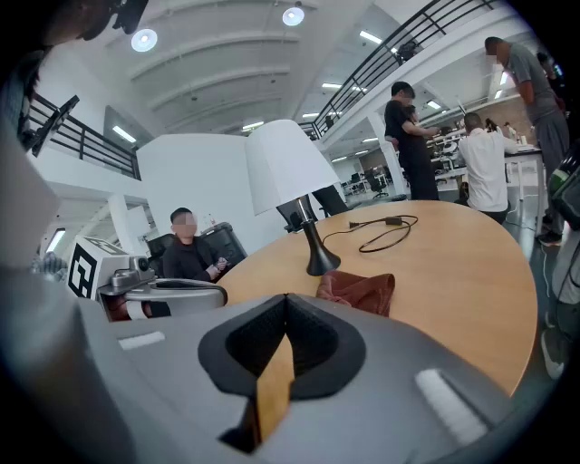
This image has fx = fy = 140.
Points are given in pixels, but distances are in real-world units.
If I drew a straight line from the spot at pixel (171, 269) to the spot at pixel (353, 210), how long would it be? about 127.4 centimetres
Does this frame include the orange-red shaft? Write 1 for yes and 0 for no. 0
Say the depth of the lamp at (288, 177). about 22.2 centimetres
